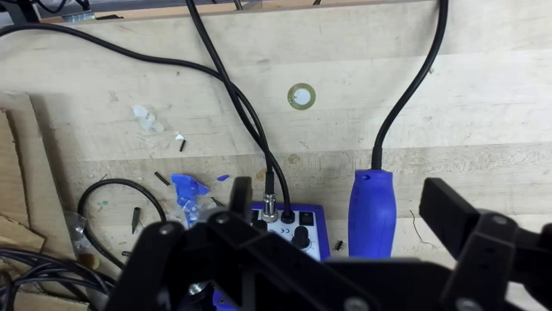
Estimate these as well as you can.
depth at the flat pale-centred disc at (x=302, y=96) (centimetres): 30.4
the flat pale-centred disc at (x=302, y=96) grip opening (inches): 1.1
